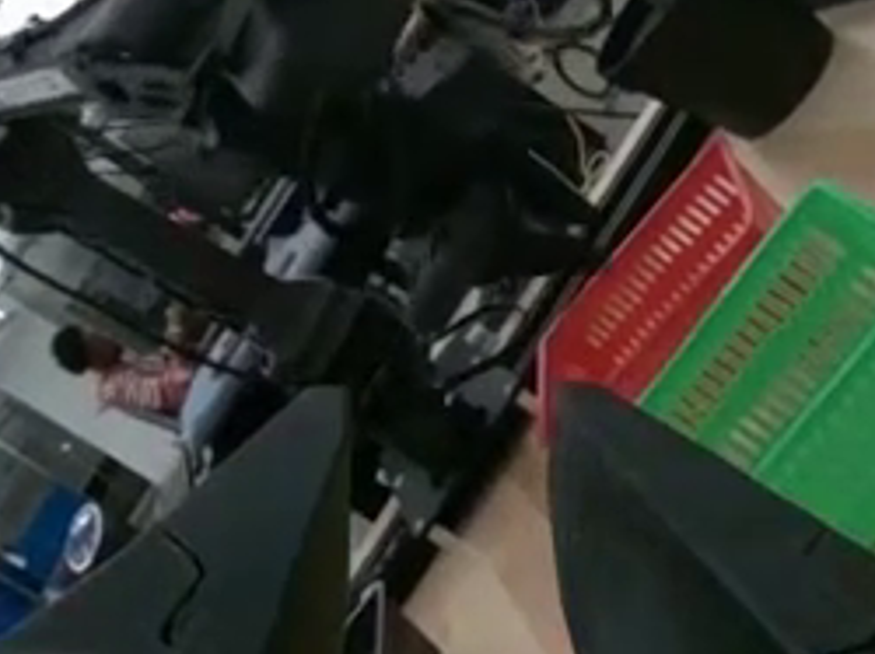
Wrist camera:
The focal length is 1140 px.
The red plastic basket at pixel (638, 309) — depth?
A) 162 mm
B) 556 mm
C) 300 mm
B) 556 mm
